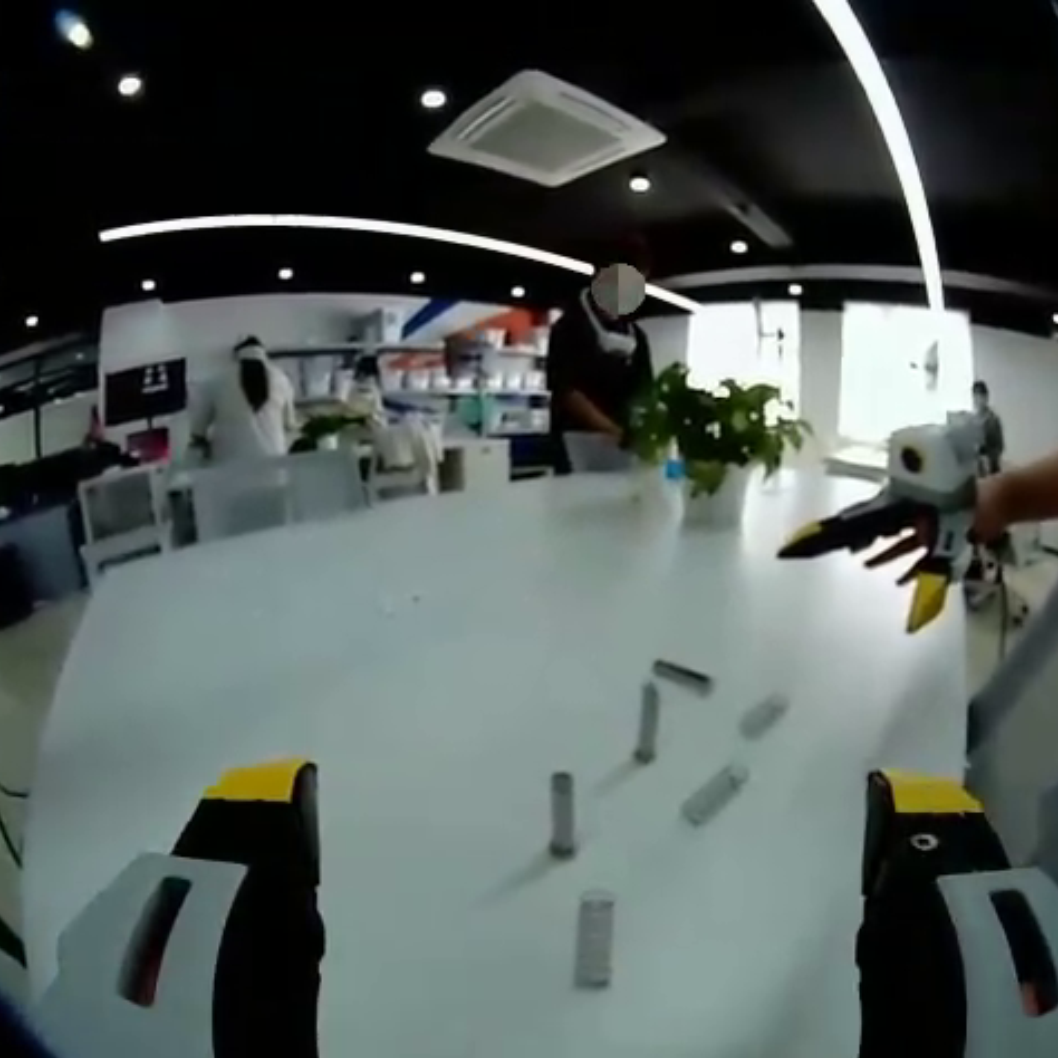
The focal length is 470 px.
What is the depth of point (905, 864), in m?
0.060
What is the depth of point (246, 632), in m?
0.428
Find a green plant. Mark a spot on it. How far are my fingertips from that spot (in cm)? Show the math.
Where the fingertips would meet: pixel (614, 774), depth ≈ 11.6 cm
Green plant: pixel (726, 425), depth ≈ 88.9 cm
Forward = object depth − fingertip depth = 88.9 − 11.6 = 77.3 cm
Right of the fingertips ≈ 24.5 cm
Down from the fingertips ≈ -31.4 cm
Straight-line distance = √(forward² + right² + down²) = √(77.3² + 24.5² + (-31.4)²) = 87.0 cm
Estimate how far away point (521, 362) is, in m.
5.152
